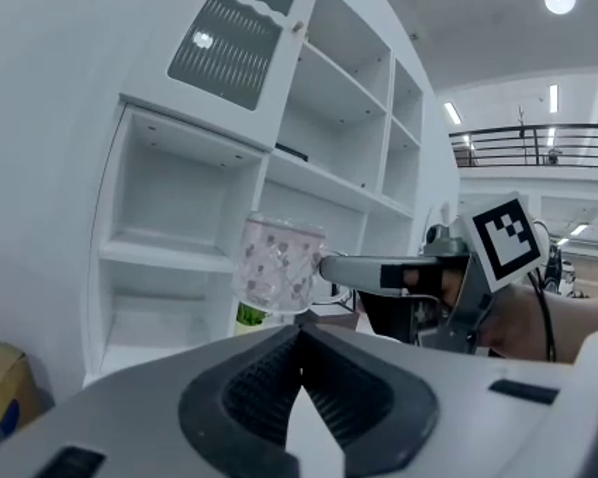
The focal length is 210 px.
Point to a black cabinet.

Black cabinet not found

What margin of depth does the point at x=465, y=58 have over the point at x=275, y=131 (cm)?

251.3

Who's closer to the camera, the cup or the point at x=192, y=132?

cup

